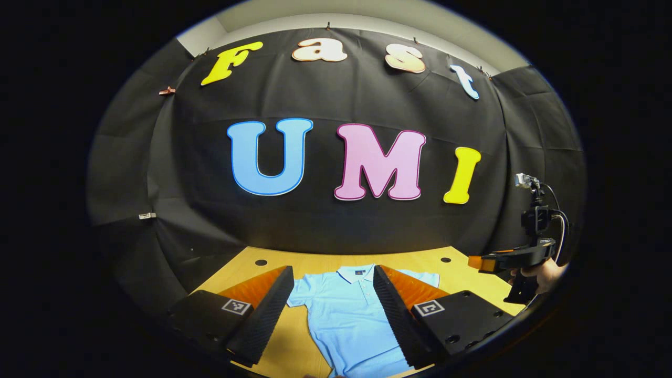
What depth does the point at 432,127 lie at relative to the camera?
562mm

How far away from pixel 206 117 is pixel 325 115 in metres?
0.54

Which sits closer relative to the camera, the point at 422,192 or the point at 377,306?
the point at 377,306

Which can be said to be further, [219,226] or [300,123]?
[219,226]

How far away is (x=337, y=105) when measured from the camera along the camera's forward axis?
537 millimetres

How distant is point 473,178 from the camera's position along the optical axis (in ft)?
1.99

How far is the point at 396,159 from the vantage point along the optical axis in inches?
23.01

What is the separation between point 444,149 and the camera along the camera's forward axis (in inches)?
23.00

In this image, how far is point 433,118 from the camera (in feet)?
1.81

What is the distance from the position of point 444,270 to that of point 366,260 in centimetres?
35.4

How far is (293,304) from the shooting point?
0.38 m

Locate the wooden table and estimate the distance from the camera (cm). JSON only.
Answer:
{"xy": [461, 273], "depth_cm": 47.0}

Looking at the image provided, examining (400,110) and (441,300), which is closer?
(441,300)

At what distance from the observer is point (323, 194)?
2.026 ft

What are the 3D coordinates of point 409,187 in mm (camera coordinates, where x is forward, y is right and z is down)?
(613, 292, -26)

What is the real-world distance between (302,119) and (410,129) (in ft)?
1.36

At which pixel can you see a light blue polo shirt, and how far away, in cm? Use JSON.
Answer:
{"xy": [348, 310], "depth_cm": 36.8}

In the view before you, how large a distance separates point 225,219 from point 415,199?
0.82 metres

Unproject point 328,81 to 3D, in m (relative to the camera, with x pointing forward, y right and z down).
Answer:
(0.510, -0.025, -0.490)
